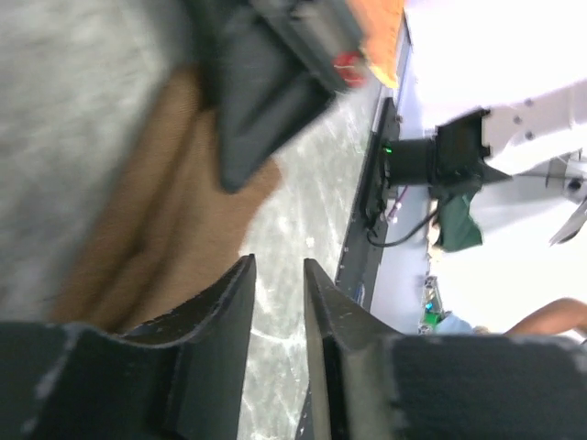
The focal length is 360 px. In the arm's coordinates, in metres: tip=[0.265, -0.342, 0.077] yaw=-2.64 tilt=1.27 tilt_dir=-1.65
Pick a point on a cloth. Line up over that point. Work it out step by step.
Cloth: at (170, 233)
Going straight down, the gripper lands at: (192, 259)
Gap right in the picture ~ -0.011 m
Gap up in the picture ~ 0.013 m
Picture right, in the arm's axes = (cos(yaw), sin(yaw)) = (cos(-2.64), sin(-2.64)) = (-0.877, -0.481)
Picture up, in the arm's axes = (-sin(yaw), cos(yaw)) = (0.481, -0.877)
Move = gap right * picture right + gap up * picture up = -0.011 * (-0.877, -0.481) + 0.013 * (0.481, -0.877) = (0.016, -0.006) m
Goal = tip + move = (0.265, -0.342) + (0.016, -0.006) = (0.281, -0.348) m
Distance to move = sqrt(0.016**2 + (-0.006)**2) = 0.017 m
Already lined up (within 0.02 m)? 0.017 < 0.02, so yes
